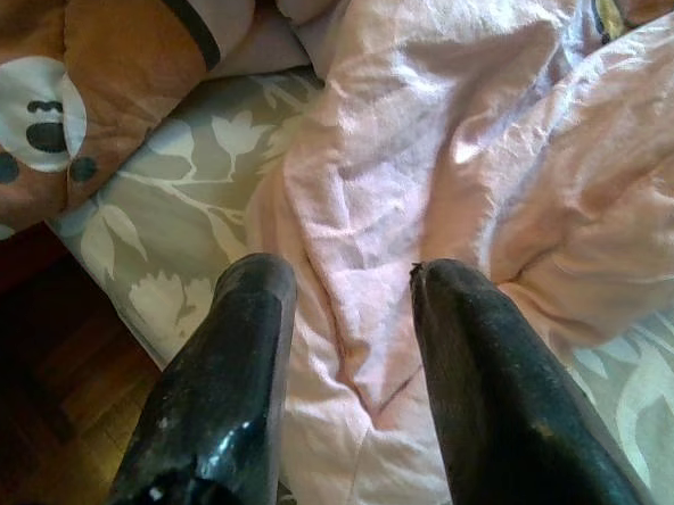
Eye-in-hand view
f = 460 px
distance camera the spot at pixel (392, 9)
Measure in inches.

Depth: 6.4 in.

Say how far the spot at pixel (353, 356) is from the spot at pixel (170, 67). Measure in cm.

16.8 cm or so.

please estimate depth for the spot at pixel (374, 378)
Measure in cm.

Somewhere near 17.3 cm.

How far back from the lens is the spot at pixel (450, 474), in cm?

Somewhere near 7.9 cm.

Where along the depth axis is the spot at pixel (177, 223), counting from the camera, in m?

0.221 m.

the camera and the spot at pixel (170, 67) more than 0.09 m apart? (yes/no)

yes

